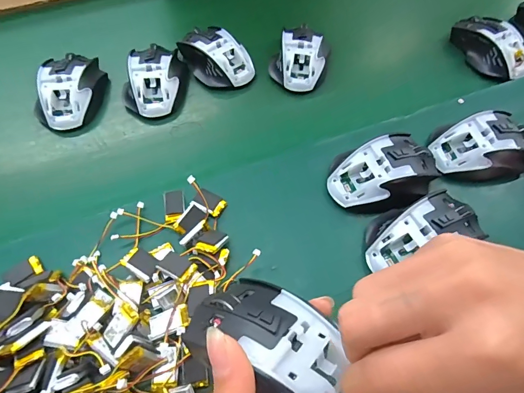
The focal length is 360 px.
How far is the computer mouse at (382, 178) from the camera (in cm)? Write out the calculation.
Endpoints: (332, 198), (430, 152)
Real size ~ 11.2 cm
Apparent size = sqrt((430 - 332)**2 + (198 - 152)**2) = 108 px
Depth = focal length * real size / apparent size = 360 * 11.2 / 108 = 37.3 cm
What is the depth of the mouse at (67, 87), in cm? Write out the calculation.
Endpoints: (71, 52), (71, 130)
Real size ~ 9.6 cm
Apparent size = 130 - 52 = 78 px
Depth = focal length * real size / apparent size = 360 * 9.6 / 78 = 44.3 cm
